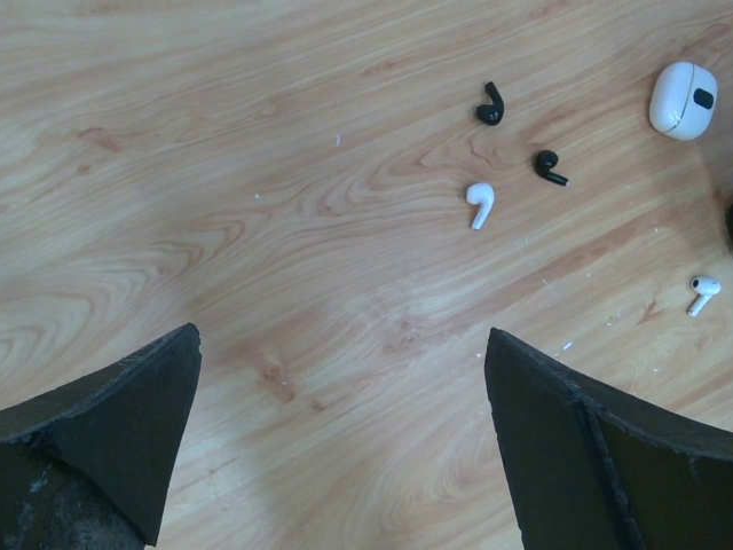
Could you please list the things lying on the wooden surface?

Two black earbuds, two white earbuds, a white case, and a partly visible black object

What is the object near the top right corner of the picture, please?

A white earbud charging case

Estimate how far from the lens the closed white charging case located at [683, 100] is. In centimetres, please.

approximately 36.4cm

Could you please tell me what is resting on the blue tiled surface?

The surface is actually light brown with a wood grain, not blue tile, and earbuds and a case are resting on it.

Does the white earbud located at [482, 194] sit beyond the 10cm mark from the camera?

yes

